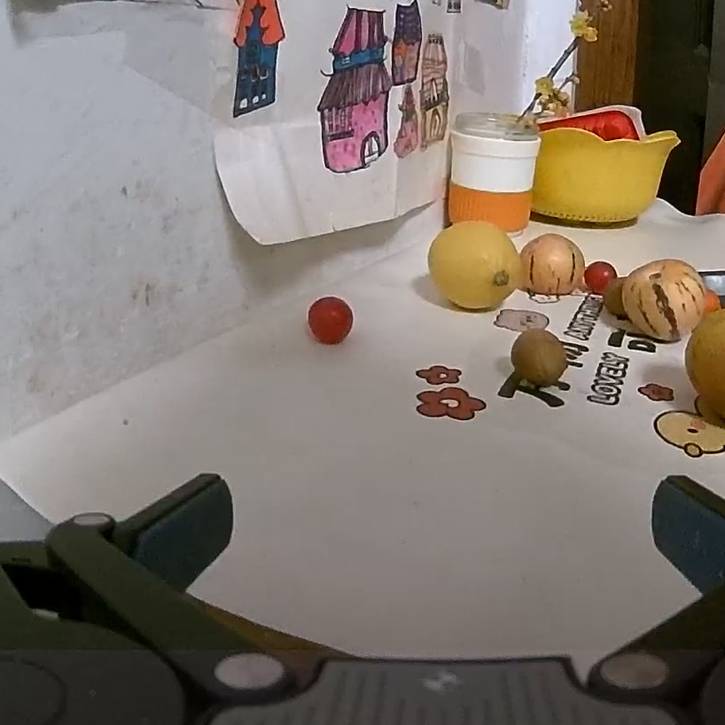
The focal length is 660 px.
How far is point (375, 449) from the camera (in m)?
0.252
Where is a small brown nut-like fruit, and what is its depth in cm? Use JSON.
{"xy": [536, 356], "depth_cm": 30.8}
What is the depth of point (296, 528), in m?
0.203
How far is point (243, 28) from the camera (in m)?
0.316
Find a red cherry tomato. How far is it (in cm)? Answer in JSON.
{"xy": [330, 316], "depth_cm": 34.1}
